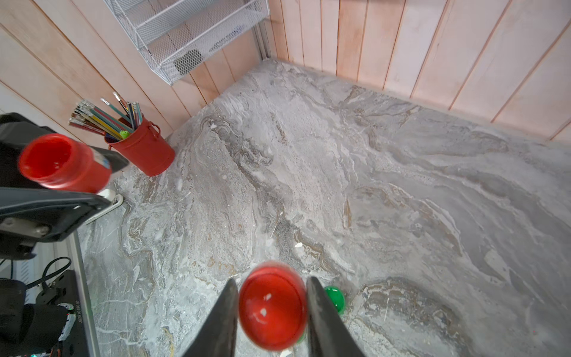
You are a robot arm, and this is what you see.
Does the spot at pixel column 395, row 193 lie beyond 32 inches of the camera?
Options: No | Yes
No

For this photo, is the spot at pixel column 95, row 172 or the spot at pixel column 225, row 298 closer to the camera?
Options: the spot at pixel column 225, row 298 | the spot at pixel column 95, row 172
the spot at pixel column 225, row 298

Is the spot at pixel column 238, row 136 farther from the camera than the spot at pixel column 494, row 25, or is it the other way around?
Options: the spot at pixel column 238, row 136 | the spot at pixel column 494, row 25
the spot at pixel column 238, row 136

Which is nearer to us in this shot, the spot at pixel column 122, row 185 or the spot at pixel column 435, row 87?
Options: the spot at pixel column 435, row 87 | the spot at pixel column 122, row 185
the spot at pixel column 435, row 87

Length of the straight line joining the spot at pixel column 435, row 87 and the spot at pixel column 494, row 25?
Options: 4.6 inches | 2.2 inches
4.6 inches

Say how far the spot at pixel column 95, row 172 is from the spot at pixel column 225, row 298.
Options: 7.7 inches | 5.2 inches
5.2 inches

